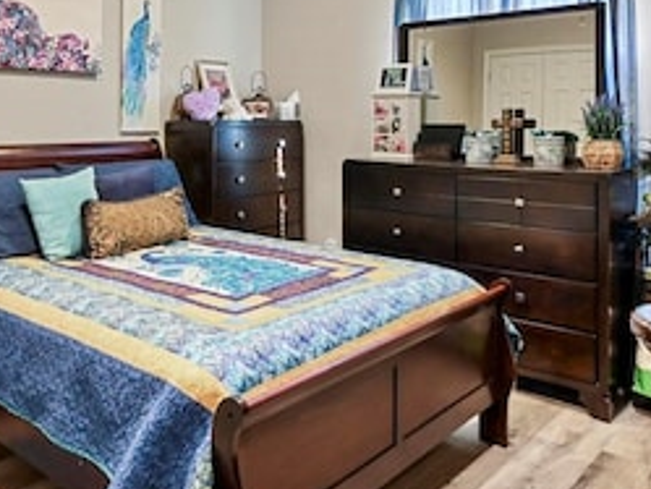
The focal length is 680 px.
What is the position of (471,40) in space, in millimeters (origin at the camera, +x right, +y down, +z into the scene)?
(887, -1287, 4288)

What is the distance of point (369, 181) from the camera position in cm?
420

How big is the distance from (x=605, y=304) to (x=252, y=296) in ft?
5.91

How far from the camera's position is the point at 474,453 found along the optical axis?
3.23m

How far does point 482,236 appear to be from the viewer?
3.85 metres

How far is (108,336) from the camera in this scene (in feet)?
7.36

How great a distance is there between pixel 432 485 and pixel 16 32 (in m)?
3.06

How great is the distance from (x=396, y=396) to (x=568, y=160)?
6.36ft

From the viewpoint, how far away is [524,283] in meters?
3.76

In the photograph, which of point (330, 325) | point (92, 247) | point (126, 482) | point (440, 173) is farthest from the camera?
point (440, 173)

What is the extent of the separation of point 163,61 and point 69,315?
255 cm

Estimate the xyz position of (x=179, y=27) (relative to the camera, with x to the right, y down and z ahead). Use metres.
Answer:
(-1.04, -1.53, 4.54)

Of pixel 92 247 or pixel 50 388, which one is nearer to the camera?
pixel 50 388

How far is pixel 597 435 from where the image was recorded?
3465 millimetres

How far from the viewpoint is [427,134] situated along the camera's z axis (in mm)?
4253

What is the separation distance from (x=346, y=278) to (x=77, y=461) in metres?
1.24

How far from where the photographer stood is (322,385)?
7.21 ft

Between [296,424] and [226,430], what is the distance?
350 mm

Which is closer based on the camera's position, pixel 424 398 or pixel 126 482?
pixel 126 482

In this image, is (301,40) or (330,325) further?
(301,40)

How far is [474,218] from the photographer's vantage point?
12.6 ft

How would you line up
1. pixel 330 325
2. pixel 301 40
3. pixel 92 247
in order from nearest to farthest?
pixel 330 325 → pixel 92 247 → pixel 301 40

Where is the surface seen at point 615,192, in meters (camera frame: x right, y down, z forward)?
(1.34, -0.28, 3.51)
